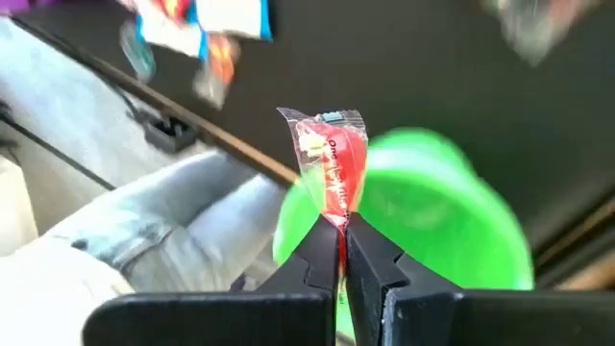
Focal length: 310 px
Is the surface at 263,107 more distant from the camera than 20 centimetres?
yes
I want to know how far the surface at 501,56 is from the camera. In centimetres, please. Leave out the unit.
24.1
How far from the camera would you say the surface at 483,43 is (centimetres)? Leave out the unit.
24.2
